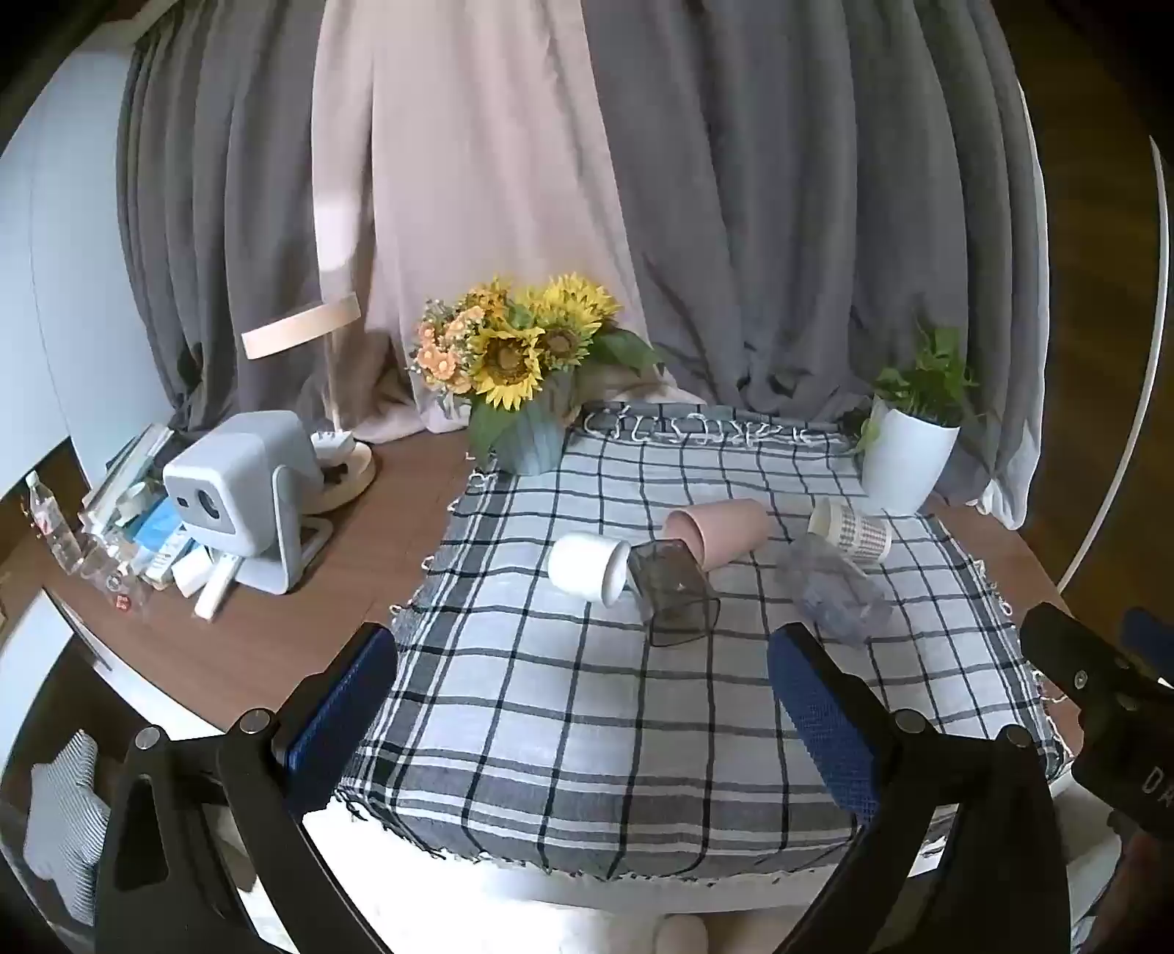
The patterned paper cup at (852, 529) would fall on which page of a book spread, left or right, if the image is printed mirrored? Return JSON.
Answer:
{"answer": "left"}
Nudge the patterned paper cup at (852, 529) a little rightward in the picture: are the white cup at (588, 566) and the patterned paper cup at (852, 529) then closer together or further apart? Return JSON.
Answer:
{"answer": "further apart"}
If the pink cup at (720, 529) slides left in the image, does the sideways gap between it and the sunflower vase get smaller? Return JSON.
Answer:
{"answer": "yes"}
